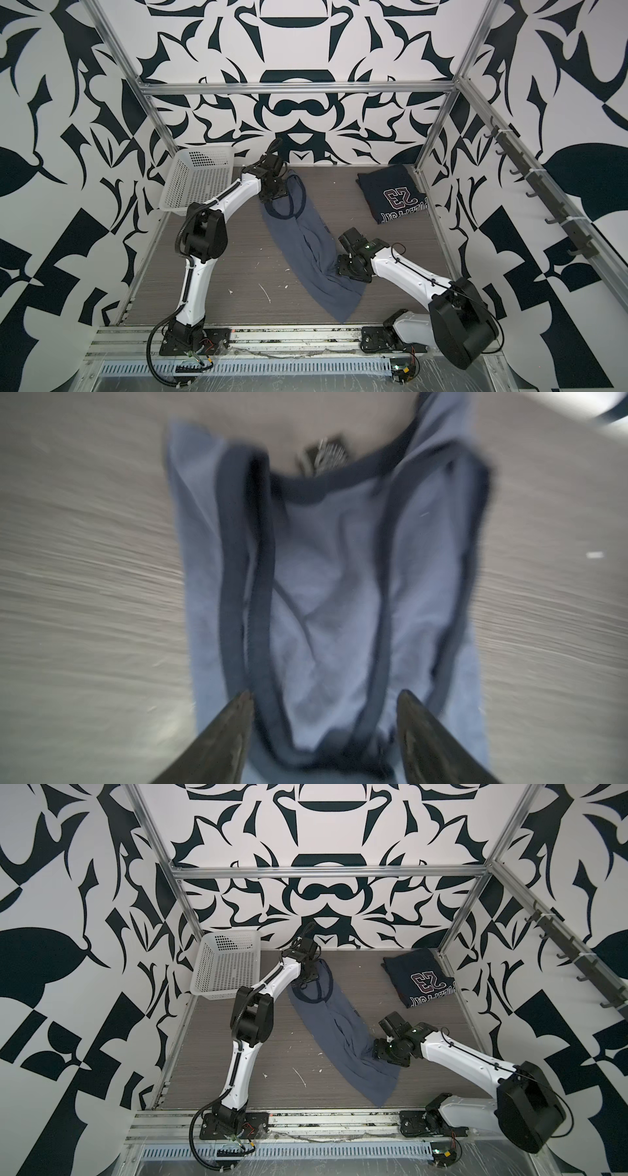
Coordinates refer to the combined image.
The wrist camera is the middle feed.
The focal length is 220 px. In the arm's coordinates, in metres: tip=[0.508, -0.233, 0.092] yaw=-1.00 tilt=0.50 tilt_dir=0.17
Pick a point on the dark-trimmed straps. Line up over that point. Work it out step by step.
Dark-trimmed straps: at (244, 582)
Spot straight below the gripper: (298, 657)
Gap right in the picture ≈ -0.036 m
Gap up in the picture ≈ 0.051 m
Picture right, in the arm's axes = (cos(yaw), sin(yaw)) = (cos(-1.00), sin(-1.00)) = (0.540, -0.841)
Picture up, in the arm's axes = (-sin(yaw), cos(yaw)) = (0.841, 0.540)
Move = gap right × picture right + gap up × picture up = -0.036 × (0.540, -0.841) + 0.051 × (0.841, 0.540) = (0.023, 0.058) m
Goal = tip + move = (0.508, -0.233) + (0.023, 0.058) = (0.531, -0.175) m
Distance to move = √(0.023² + 0.058²) = 0.062 m
Lined up to begin with (within 0.02 m)? 0.062 ≥ 0.02, so no
